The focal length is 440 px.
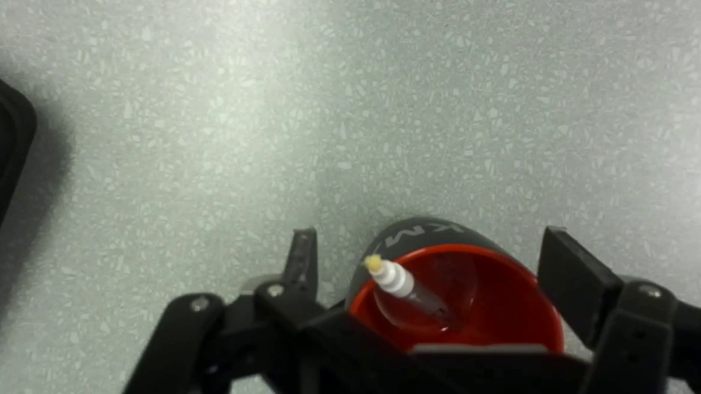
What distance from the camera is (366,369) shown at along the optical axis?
83 mm

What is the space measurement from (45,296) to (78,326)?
0.088 feet

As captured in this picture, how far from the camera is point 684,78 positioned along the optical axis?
0.236m

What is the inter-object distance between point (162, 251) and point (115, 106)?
0.089 m

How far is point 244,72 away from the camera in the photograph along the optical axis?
9.52 inches

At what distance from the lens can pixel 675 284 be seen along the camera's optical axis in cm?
25.7

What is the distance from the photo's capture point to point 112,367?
0.278m

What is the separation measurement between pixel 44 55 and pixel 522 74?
26.5 cm

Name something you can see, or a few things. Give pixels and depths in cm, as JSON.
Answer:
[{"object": "pen", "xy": [410, 291], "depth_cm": 16.4}, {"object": "mug", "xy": [486, 290], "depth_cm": 22.5}]

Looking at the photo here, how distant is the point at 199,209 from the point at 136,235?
4.2 centimetres

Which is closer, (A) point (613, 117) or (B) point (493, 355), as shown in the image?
(B) point (493, 355)

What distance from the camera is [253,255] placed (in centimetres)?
26.1

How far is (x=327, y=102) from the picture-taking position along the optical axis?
0.798 ft

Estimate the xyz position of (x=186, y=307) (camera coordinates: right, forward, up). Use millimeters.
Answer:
(-40, 107, -27)

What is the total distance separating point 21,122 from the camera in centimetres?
22.4

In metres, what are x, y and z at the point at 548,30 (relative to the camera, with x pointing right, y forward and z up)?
(0.104, 0.233, 0.088)
